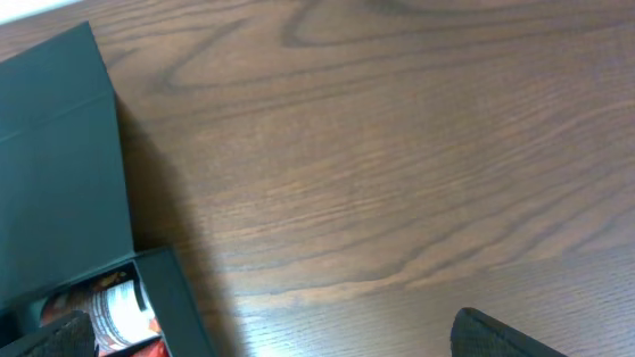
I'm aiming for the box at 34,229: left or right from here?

Hmm, left.

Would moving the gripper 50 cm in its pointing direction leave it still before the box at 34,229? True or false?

false

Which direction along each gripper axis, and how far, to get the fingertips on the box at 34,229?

Go 20.5 cm left, 8.3 cm down and 20.8 cm forward.

